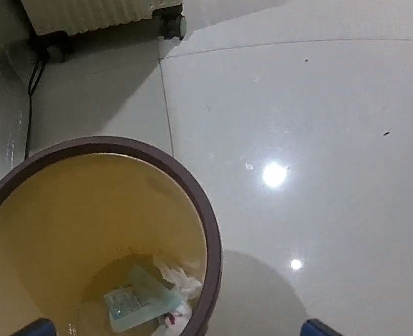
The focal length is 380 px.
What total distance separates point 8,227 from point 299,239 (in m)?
0.42

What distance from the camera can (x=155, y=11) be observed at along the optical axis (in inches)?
31.17

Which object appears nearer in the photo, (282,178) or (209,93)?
(282,178)

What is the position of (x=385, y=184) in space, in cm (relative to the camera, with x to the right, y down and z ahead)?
(31.5, 1.8, 61.4)

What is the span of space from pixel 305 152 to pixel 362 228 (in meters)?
0.17

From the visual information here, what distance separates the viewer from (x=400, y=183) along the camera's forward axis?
0.61 meters

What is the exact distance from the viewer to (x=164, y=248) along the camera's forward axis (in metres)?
0.50

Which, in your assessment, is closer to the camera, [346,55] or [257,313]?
[257,313]

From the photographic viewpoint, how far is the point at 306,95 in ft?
2.40

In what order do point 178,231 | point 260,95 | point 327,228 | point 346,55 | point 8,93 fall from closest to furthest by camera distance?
point 178,231 < point 327,228 < point 8,93 < point 260,95 < point 346,55

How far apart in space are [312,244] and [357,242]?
3.00 inches

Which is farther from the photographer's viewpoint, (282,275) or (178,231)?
(282,275)

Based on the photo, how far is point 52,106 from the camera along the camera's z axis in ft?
2.48

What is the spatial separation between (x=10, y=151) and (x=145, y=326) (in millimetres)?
374

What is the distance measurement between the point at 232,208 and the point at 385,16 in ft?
2.35

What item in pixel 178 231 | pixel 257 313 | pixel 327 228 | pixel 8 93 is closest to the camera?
pixel 178 231

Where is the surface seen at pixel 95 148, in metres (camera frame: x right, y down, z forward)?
(-0.109, -0.021, 0.364)

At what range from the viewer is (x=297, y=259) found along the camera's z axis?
1.811 feet

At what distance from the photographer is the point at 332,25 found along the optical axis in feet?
2.81

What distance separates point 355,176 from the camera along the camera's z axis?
62.6 centimetres

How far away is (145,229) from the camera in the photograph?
48.1 cm

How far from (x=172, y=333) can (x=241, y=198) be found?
0.25m

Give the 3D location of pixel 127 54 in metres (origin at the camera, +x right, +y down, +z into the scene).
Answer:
(-0.175, -0.264, 0.827)
